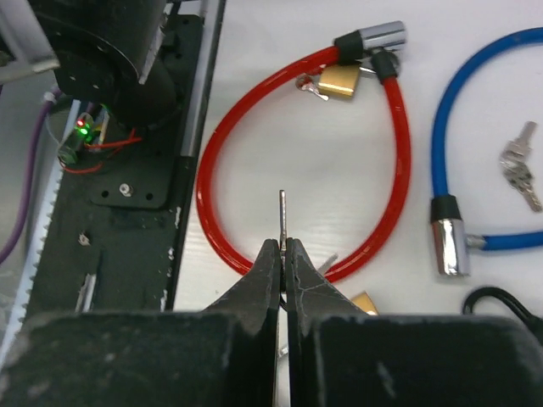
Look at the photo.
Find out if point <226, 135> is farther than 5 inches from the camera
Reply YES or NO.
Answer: YES
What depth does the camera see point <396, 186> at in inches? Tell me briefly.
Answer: Maybe 11.2 inches.
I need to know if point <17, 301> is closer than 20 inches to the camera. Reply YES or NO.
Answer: YES
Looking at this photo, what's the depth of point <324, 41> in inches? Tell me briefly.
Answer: That's 13.6 inches.
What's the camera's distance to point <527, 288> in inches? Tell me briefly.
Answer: Maybe 10.3 inches.
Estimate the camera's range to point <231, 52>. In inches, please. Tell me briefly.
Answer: That's 14.0 inches.
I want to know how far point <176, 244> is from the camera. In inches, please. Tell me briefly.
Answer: It's roughly 12.1 inches from the lens.
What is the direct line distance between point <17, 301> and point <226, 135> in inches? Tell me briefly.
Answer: Roughly 8.7 inches.
